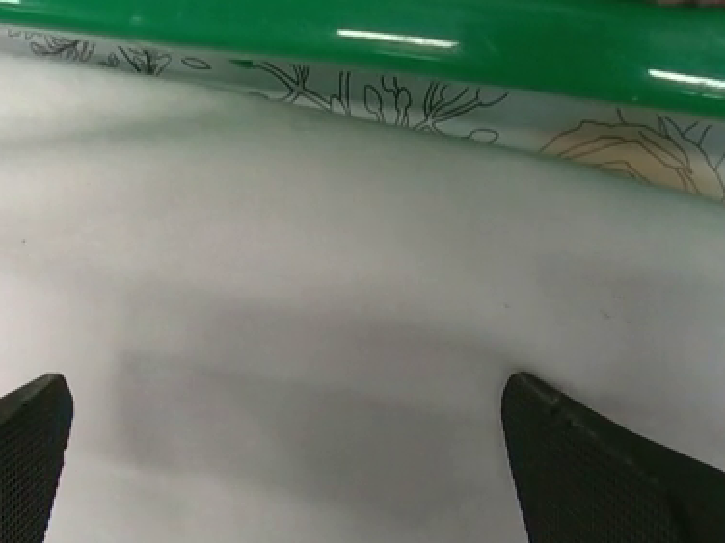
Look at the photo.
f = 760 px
is the spot at pixel (91, 199) closer than 85 millimeters to the camera
Answer yes or no.
no
Estimate the camera's range to the spot at pixel (110, 307). Use millimeters. Answer in a sentence.
I'd estimate 171 millimeters.
From this vantage point, how far off is the spot at pixel (448, 453) (millimeters)? Tell me briefly.
Close to 163 millimeters.
How far away from the viewer does the spot at pixel (708, 316) sit (millimeters)? Tell me briefly.
About 152 millimeters.
Please report the distance between the lens and the spot at pixel (108, 422). Use millimeters. Tell me briefly.
Maybe 174 millimeters.
Is it the case that the spot at pixel (673, 135) lies farther from the camera than the spot at pixel (700, 89)? Answer yes or no.
yes
Quick check: how far is the spot at pixel (110, 307) from the spot at pixel (708, 316) (millimeters)? Tell me briefly.
Roughly 126 millimeters in a straight line.
